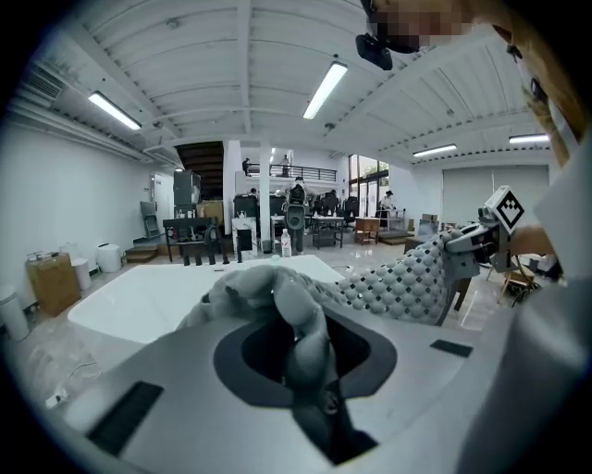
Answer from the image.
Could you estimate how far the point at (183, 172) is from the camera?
Roughly 253.2cm from the viewpoint.
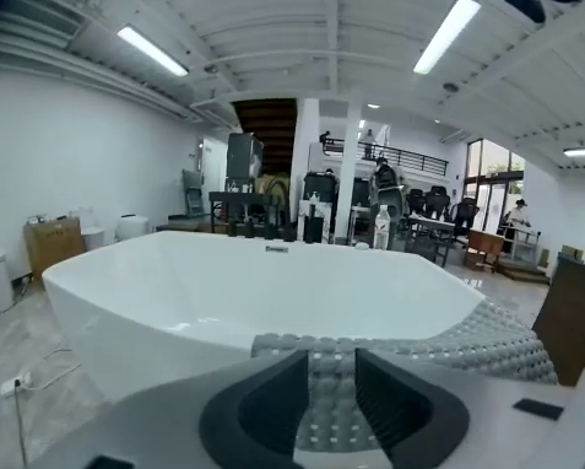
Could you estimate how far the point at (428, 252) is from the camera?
Roughly 278.4cm from the viewpoint.
